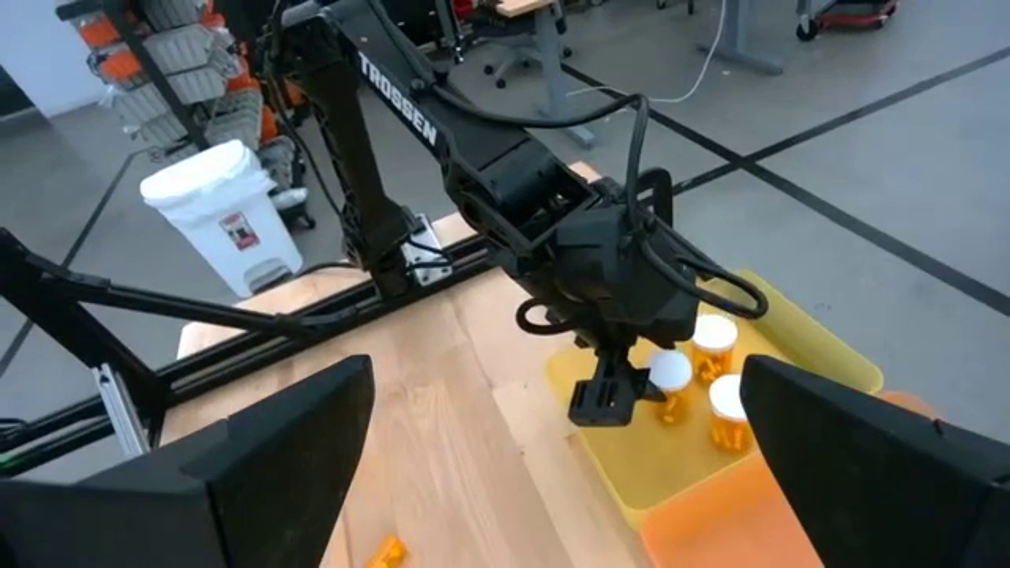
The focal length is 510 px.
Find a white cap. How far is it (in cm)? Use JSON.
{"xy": [723, 392], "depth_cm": 44.8}
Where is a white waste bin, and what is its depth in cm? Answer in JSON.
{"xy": [209, 190], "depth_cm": 204.2}
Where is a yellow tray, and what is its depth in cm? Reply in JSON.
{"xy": [654, 458], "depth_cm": 48.9}
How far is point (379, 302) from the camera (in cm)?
74.1
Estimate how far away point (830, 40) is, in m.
3.02
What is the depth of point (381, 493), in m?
0.53
